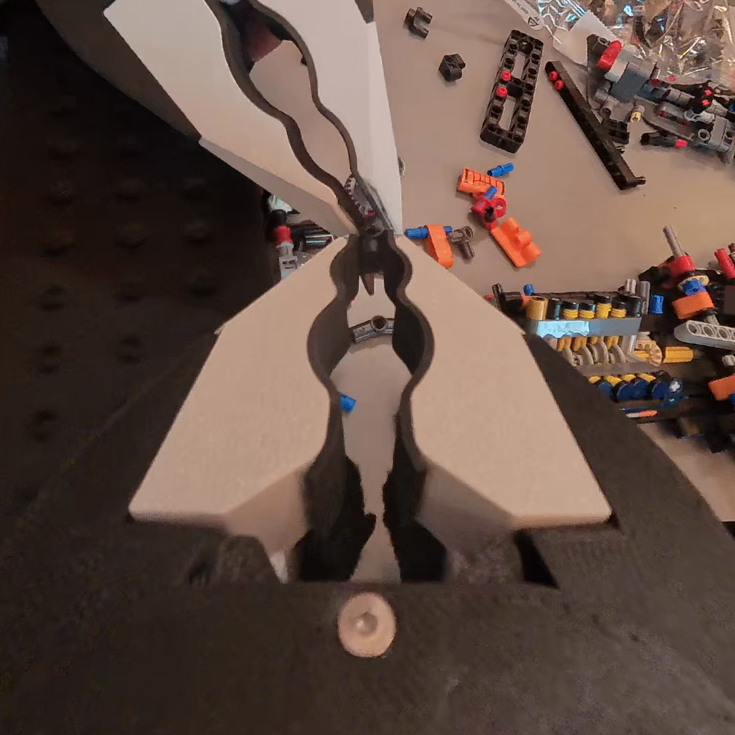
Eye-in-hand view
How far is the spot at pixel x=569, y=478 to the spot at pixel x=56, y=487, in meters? ~0.070 m
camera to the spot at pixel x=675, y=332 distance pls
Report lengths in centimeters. ~22.3 cm
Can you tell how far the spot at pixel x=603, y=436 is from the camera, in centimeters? ~7.7 cm
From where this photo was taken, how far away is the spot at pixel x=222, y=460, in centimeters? ~7.4 cm
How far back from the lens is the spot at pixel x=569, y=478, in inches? ~2.8 in
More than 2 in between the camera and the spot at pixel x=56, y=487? yes
